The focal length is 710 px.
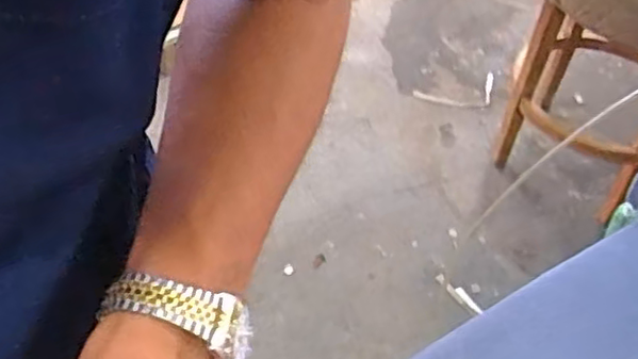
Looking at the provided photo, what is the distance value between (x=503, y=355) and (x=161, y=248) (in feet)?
1.196

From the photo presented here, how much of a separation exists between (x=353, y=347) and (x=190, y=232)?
4.009 ft

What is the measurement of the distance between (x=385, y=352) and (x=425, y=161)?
22.92 inches

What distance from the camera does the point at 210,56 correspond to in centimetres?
32.6

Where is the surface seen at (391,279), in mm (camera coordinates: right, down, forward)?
(160, 221, 1537)

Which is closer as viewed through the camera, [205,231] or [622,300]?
[205,231]

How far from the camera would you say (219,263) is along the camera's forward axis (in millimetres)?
292

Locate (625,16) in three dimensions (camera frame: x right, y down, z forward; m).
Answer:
(0.595, -0.313, 1.380)

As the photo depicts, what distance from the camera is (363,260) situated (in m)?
1.602

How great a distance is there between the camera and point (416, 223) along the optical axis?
1.681m

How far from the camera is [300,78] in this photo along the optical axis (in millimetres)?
322

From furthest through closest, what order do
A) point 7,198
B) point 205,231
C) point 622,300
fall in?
point 622,300, point 205,231, point 7,198

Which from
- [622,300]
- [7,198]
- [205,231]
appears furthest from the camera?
[622,300]

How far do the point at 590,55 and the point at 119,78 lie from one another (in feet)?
7.231

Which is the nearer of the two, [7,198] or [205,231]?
[7,198]

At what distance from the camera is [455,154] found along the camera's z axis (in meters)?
1.855

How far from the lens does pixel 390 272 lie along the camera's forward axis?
1.554 m

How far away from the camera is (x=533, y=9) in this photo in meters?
2.233

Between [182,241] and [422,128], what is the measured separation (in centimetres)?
169.0

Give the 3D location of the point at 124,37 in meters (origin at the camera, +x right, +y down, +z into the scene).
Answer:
(-0.066, -0.048, 0.246)

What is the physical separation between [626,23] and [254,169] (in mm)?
1268

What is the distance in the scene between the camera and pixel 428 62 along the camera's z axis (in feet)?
7.277
